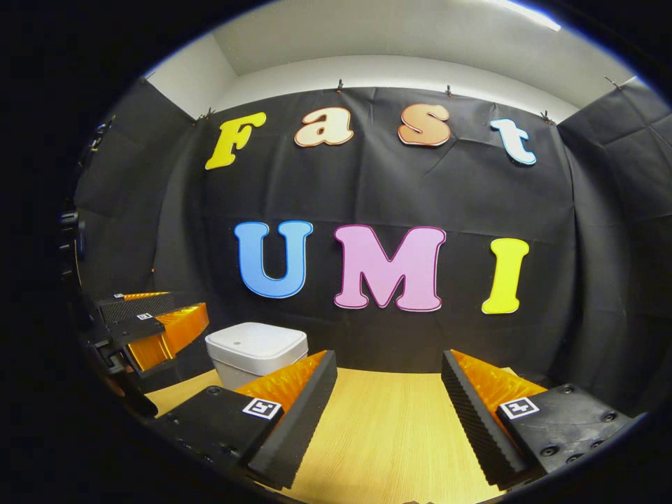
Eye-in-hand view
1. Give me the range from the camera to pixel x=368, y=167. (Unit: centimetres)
Maybe 70 cm.
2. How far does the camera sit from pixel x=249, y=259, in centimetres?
80 cm from the camera.
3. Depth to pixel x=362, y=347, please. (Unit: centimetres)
It's 75 cm away.
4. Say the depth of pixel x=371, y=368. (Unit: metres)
0.75 m.
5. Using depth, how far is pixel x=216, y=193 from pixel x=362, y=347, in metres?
0.92 m
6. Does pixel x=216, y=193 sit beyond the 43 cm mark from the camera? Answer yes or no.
yes
